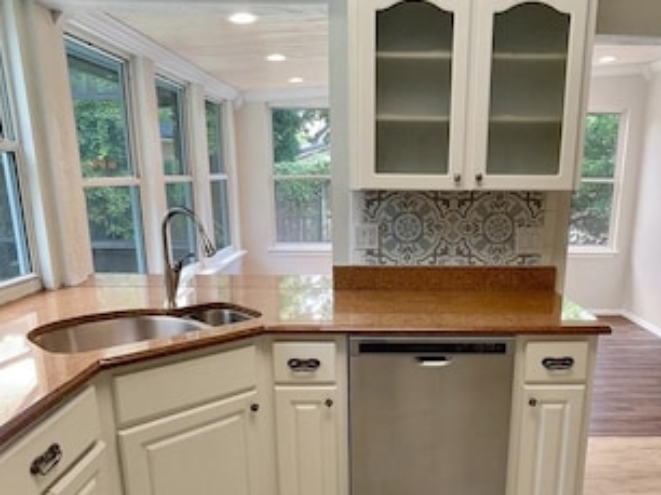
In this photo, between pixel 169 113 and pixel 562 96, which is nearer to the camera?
pixel 562 96

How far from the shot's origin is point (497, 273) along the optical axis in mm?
2406

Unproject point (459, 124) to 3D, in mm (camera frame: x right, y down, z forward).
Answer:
(487, -439, 2106)

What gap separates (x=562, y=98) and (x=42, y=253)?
2225 millimetres

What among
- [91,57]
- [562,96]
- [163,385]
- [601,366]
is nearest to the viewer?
[163,385]

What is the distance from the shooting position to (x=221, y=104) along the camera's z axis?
583 cm

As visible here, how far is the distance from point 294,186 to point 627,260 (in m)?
3.64

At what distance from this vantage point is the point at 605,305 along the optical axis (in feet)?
18.7

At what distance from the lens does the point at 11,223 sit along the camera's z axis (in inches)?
99.1

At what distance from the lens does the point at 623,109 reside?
5470mm

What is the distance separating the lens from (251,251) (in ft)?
21.0

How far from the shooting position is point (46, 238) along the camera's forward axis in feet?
8.41

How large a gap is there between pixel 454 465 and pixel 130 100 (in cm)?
291

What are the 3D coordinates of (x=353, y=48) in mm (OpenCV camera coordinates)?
(98, -685, 2104)

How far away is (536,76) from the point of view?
2159 mm

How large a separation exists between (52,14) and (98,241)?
1163 millimetres

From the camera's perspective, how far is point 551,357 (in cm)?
190

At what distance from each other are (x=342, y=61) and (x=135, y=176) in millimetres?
1841

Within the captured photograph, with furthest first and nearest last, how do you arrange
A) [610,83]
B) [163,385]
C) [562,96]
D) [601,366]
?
[610,83]
[601,366]
[562,96]
[163,385]

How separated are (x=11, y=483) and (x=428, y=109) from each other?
1.78 metres

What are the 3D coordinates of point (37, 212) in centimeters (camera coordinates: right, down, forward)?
(-120, -12, 254)

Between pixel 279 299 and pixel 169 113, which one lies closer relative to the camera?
pixel 279 299

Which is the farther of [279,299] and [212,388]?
[279,299]
